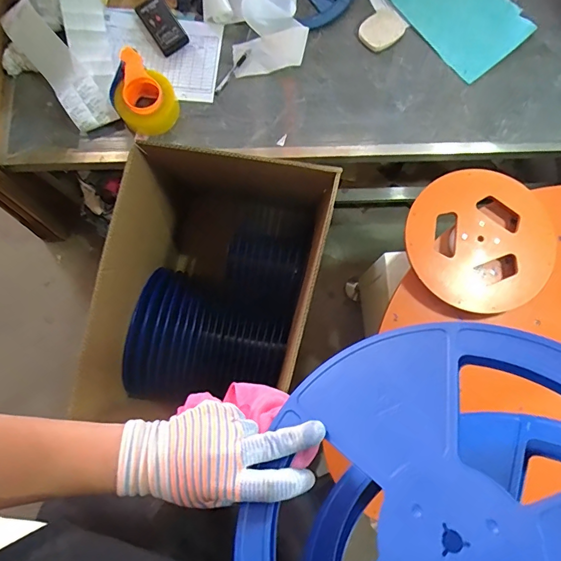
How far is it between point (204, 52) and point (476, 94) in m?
0.641

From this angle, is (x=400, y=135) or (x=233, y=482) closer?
(x=233, y=482)

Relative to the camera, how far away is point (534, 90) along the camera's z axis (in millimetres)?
907

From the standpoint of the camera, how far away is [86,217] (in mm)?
1190

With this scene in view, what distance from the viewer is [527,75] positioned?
917 mm

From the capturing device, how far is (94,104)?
0.928 m

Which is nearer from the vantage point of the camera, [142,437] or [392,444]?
[392,444]

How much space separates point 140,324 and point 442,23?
992 millimetres

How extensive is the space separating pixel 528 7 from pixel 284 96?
0.631 metres

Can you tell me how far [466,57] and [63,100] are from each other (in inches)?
36.32

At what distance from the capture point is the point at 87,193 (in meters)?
1.097

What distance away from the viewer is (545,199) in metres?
0.797

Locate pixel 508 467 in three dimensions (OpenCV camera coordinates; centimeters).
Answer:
(21.6, 17.8, 38.1)

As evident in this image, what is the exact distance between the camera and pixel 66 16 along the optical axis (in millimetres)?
888

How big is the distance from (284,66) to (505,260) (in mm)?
640

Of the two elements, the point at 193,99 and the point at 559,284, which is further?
the point at 193,99

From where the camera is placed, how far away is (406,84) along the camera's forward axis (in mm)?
918

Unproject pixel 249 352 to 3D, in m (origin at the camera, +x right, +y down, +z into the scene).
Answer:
(-0.073, 0.172, 0.953)

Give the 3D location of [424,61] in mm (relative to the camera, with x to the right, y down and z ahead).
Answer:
(329, -500, 917)

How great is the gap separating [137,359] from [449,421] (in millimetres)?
778

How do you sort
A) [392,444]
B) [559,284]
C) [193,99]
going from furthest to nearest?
[193,99] > [559,284] > [392,444]

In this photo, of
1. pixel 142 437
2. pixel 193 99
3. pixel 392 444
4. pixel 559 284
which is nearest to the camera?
pixel 392 444

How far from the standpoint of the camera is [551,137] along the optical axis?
89.1 centimetres
